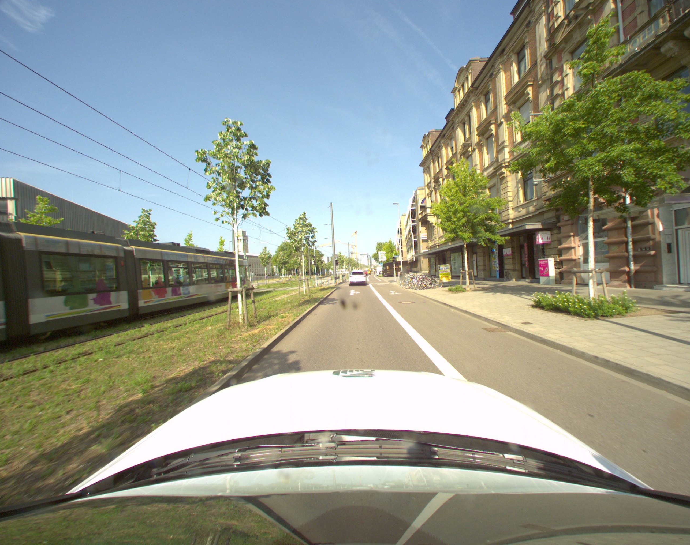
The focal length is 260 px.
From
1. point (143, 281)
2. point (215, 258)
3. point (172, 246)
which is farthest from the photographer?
point (215, 258)

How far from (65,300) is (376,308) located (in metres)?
10.0

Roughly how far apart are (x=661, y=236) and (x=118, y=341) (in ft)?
61.0

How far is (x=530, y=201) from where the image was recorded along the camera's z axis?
16.1m

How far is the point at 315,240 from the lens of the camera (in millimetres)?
18053

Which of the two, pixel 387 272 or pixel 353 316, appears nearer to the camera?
pixel 353 316

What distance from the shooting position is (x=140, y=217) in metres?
17.4

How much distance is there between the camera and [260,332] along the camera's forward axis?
6.30 metres

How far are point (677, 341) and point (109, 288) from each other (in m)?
14.7

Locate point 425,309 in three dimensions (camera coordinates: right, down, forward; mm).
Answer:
(3089, 1382, 9811)

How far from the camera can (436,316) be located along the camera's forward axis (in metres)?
8.45

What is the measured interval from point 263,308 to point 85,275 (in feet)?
19.8

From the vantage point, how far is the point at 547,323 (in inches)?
241

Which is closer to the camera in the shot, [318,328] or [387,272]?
[318,328]

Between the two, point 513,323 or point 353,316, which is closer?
point 513,323

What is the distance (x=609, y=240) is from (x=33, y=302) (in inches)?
797

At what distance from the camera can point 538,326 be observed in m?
5.99

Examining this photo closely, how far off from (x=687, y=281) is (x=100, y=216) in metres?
85.5

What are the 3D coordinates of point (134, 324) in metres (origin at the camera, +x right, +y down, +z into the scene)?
(-7.88, 1.92, 9.96)

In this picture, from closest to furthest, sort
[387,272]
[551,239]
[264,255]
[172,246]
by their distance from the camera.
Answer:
[172,246]
[551,239]
[264,255]
[387,272]

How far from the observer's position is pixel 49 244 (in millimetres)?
7713

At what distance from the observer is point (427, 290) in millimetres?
16446

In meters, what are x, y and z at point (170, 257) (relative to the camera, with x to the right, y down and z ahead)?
(-8.29, -0.71, 12.58)
